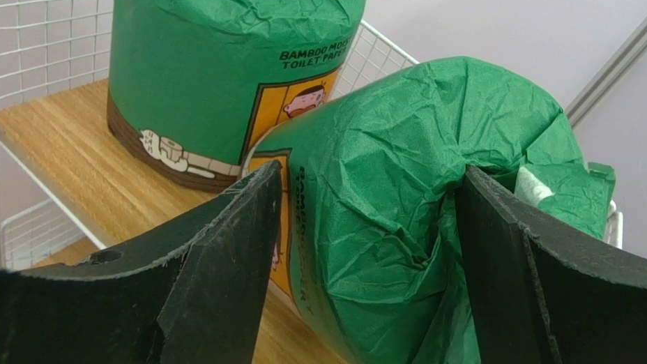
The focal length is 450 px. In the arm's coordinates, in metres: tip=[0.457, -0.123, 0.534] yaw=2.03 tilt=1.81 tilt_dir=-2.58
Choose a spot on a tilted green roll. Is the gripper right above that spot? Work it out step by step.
Tilted green roll: at (410, 144)
Where the gripper would land: (368, 174)
Gap right in the image ≈ 0.005 m
Gap up in the image ≈ -0.006 m (as if seen from straight overhead; perspective puts the point's pixel above the landing spot)
Image right, in the arm's axes = (cos(yaw), sin(yaw)) = (cos(2.03), sin(2.03)) = (-0.443, 0.896)
Image up, in the arm's axes = (-sin(yaw), cos(yaw)) = (-0.896, -0.443)
Move = gap right × image right + gap up × image up = 0.005 × (-0.443, 0.896) + (-0.006) × (-0.896, -0.443) = (0.003, 0.007) m
New position = tip + move = (0.457, -0.123) + (0.003, 0.007) = (0.460, -0.116) m
Distance to move = √(0.003² + 0.007²) = 0.008 m
Lined up (within 0.02 m)? 0.008 < 0.02, so yes
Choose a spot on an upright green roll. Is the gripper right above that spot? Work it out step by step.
Upright green roll: at (222, 19)
Where the gripper would land: (368, 174)
Gap right in the image ≈ -0.066 m
Gap up in the image ≈ 0.055 m
Image right, in the arm's axes = (cos(yaw), sin(yaw)) = (cos(2.03), sin(2.03)) = (-0.443, 0.896)
Image up, in the arm's axes = (-sin(yaw), cos(yaw)) = (-0.896, -0.443)
Move = gap right × image right + gap up × image up = -0.066 × (-0.443, 0.896) + 0.055 × (-0.896, -0.443) = (-0.020, -0.084) m
New position = tip + move = (0.457, -0.123) + (-0.020, -0.084) = (0.437, -0.207) m
Distance to move = √((-0.020)² + (-0.084)²) = 0.086 m
Lined up (within 0.02 m)? 0.086 ≥ 0.02, so no
